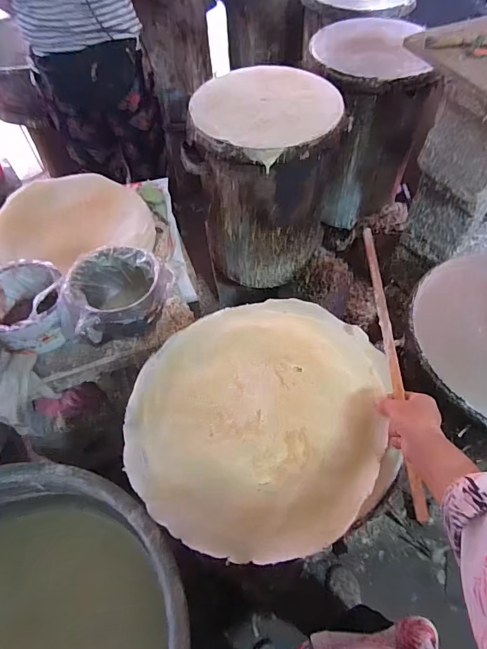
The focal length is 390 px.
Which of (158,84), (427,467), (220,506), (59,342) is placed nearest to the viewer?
(427,467)

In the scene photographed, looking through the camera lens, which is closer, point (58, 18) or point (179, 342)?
point (179, 342)

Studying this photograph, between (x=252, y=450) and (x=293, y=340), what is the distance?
18.9 centimetres

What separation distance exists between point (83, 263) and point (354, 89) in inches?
34.91

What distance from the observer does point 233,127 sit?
37.79 inches

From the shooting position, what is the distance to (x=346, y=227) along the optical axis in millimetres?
1449

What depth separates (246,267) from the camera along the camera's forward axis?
1.26m

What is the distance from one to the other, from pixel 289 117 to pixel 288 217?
0.760ft

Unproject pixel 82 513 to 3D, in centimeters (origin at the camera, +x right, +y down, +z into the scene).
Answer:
(-31.7, 37.4, 75.7)

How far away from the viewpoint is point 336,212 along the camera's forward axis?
140.9 centimetres

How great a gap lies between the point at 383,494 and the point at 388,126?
109.1cm

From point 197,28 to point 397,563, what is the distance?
2069mm

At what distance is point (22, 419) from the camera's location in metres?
0.67

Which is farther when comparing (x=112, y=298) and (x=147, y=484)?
(x=112, y=298)

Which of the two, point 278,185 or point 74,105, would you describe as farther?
point 74,105

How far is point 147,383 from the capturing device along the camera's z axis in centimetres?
58.5

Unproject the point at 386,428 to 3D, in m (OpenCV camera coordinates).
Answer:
(0.196, 0.144, 0.516)

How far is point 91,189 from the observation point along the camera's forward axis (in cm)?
104.3

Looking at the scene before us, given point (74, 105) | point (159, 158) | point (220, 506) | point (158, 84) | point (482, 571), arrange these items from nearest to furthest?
point (482, 571) < point (220, 506) < point (74, 105) < point (159, 158) < point (158, 84)

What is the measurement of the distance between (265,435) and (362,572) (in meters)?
0.88

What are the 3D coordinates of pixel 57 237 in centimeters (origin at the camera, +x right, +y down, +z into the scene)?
(-45.0, -20.5, 100.3)

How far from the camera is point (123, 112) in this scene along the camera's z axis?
134.0cm

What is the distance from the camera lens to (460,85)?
822 mm
